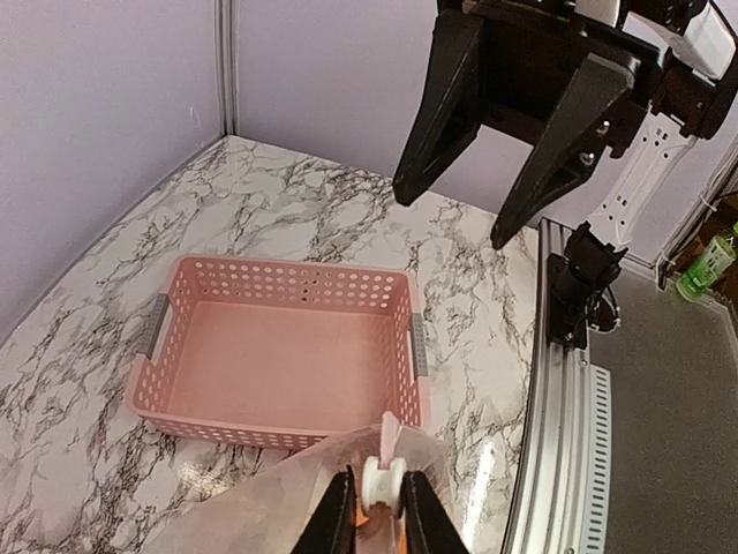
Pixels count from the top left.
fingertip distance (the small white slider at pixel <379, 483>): 12mm
